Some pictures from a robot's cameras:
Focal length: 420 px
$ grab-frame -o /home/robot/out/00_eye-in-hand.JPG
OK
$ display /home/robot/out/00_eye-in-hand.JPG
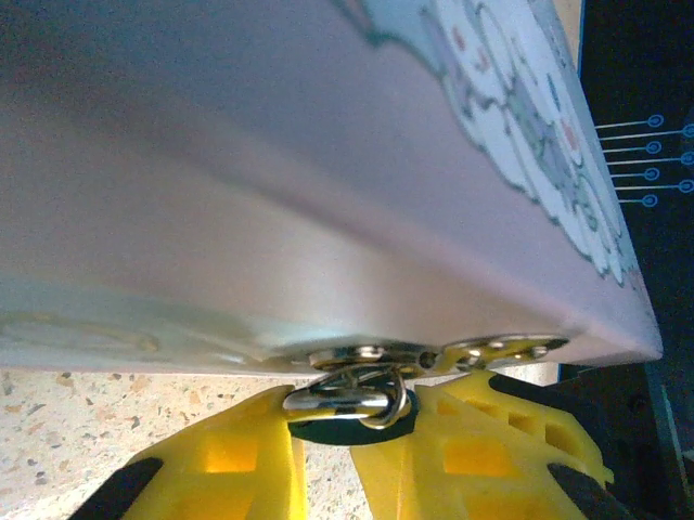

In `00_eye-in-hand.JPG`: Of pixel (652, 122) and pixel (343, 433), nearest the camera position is pixel (343, 433).
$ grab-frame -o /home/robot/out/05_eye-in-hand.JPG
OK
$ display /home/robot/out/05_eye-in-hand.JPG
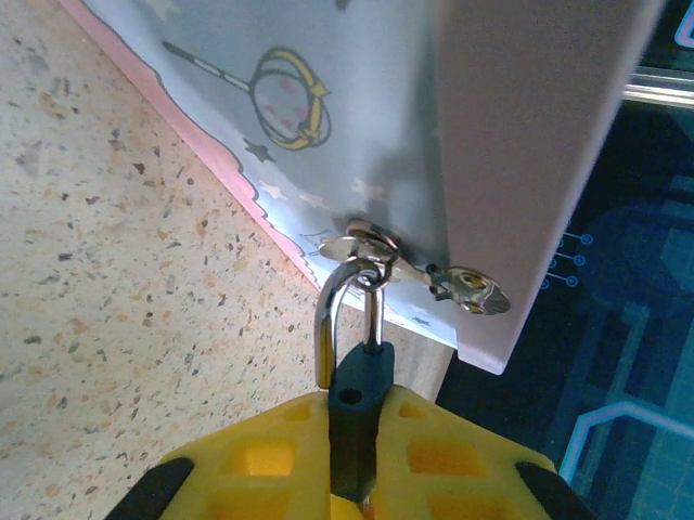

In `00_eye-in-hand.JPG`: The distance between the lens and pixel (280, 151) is 3.3 centimeters.
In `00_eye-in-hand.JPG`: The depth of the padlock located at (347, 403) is 7.3 centimeters.
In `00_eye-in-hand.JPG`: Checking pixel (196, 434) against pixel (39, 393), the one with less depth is pixel (196, 434).
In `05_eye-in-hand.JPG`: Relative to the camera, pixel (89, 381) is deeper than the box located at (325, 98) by 3.7 centimeters.
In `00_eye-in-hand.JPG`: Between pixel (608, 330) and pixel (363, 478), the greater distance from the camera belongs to pixel (363, 478).
